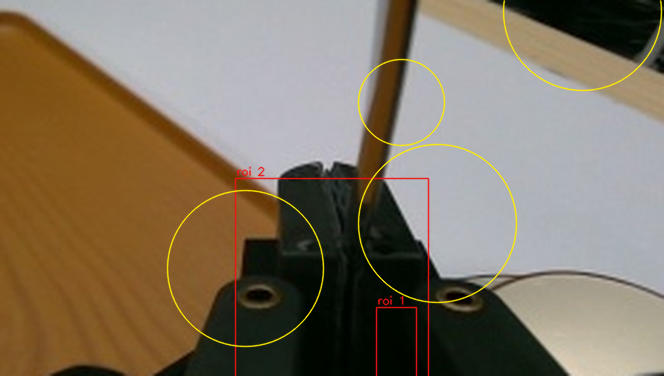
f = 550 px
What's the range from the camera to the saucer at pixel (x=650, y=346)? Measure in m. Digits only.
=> 0.209
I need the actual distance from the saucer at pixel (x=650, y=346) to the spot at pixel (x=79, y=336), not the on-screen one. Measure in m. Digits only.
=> 0.229
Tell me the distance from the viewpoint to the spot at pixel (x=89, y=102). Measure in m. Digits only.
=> 0.345
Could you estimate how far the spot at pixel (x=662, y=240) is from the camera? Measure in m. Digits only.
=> 0.321
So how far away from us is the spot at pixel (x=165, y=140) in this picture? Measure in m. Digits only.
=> 0.328
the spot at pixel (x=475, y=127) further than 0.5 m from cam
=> No.
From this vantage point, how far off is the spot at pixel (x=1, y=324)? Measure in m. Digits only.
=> 0.240
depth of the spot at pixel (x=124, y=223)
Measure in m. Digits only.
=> 0.285
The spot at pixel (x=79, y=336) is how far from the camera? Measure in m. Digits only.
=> 0.241
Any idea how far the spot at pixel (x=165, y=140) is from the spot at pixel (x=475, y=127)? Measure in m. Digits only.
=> 0.201
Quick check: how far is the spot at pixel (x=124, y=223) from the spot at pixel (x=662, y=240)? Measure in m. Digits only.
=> 0.293
